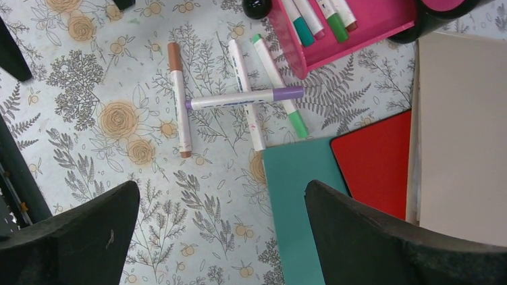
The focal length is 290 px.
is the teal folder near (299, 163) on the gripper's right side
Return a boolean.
True

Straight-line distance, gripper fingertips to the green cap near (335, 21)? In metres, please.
Around 0.252 m

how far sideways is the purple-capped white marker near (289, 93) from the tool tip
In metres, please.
0.067 m right

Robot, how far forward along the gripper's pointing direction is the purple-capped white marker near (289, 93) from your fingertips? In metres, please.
Around 0.153 m

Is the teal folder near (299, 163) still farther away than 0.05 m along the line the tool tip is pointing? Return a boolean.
True

